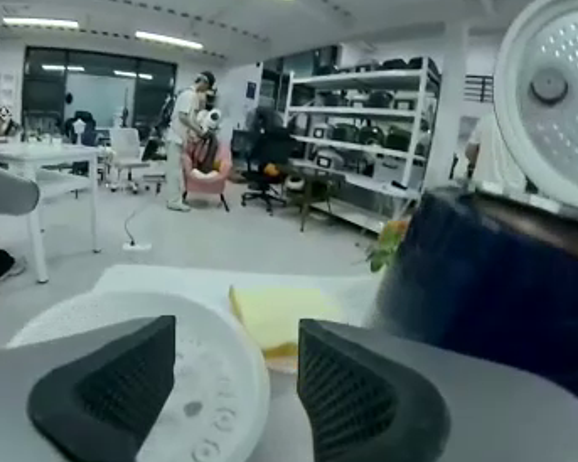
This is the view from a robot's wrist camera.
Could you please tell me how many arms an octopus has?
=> An octopus has eight arms.
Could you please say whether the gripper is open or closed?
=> The gripper is open, with a clear gap between its two fingers.
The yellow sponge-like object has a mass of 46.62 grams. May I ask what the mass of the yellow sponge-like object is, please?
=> The mass of the yellow sponge-like object is 46.62 grams.
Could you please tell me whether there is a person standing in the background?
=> Yes, a person in light-coloured clothing is standing in the background.
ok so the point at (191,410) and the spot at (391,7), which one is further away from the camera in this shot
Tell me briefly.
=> The spot at (391,7) lies farther out.
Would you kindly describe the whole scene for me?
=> The photo shows a bright indoor workspace with a pale floor, desks, office chairs and a white shelving unit holding many dark items. In the foreground, two dark gripper fingers are near a round white item, a yellow sponge-like object and a dark blue object. Someone in light clothing stands near a pink chair farther back.
